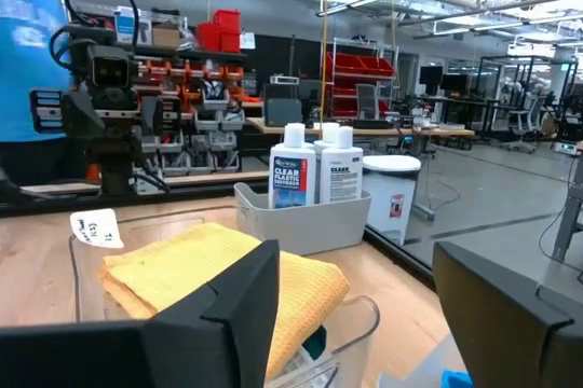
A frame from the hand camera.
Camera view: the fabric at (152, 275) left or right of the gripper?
left
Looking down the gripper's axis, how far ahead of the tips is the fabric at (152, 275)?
~155 millimeters
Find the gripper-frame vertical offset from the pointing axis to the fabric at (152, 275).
110 millimeters down
